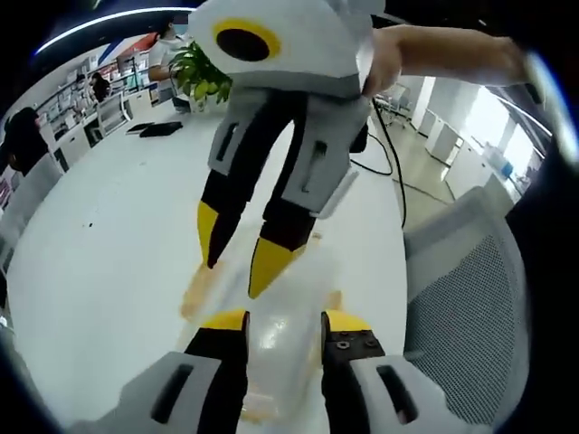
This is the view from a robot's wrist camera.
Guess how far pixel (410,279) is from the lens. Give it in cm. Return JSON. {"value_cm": 26.0}
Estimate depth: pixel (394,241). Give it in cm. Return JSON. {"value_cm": 28.5}
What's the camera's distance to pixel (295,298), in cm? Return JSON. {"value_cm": 21.6}
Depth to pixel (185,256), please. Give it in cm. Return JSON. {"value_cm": 23.6}
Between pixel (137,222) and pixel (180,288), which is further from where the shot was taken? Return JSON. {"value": "pixel (137,222)"}
